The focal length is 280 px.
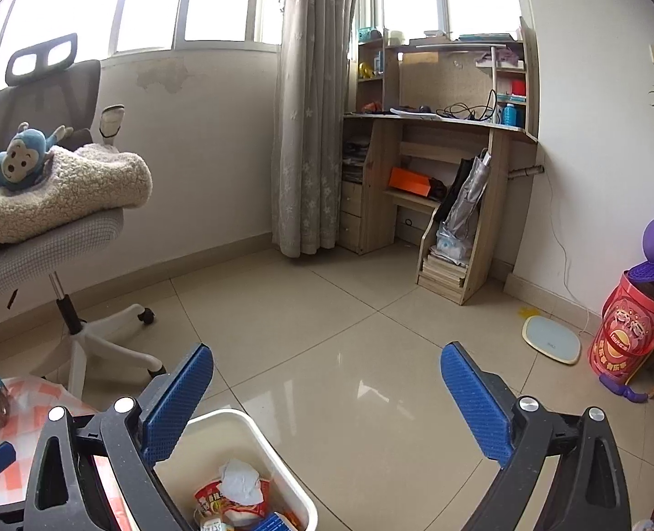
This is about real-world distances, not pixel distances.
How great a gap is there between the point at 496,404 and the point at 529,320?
3.767ft

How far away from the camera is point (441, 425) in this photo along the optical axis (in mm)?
582

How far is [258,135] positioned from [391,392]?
1253 millimetres

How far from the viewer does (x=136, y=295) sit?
3.466 feet

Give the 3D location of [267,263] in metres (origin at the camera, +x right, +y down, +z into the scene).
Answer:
(-0.290, -0.008, 1.348)

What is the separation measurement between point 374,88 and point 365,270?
1062 mm

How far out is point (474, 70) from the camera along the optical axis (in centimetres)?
98.8

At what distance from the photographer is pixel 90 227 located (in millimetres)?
391

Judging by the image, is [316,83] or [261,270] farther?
[261,270]

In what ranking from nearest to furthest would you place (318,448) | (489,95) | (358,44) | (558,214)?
1. (318,448)
2. (558,214)
3. (489,95)
4. (358,44)

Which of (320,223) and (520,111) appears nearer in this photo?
(520,111)

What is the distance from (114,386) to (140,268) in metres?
0.652

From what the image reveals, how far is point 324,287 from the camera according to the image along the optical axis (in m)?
1.178

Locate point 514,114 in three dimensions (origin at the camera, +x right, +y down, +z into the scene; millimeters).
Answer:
(772, -627, 844)

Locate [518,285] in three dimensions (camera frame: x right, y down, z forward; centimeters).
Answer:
(86.5, 8.7, 105.7)

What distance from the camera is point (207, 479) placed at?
35.6cm

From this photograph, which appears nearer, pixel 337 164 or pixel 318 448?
pixel 318 448

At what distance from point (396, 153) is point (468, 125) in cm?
57.7

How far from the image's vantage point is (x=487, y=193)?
0.841m

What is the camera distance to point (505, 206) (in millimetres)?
1080

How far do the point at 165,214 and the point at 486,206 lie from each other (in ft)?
4.314

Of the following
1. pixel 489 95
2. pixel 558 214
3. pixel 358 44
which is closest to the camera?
pixel 558 214

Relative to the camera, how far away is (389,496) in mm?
429
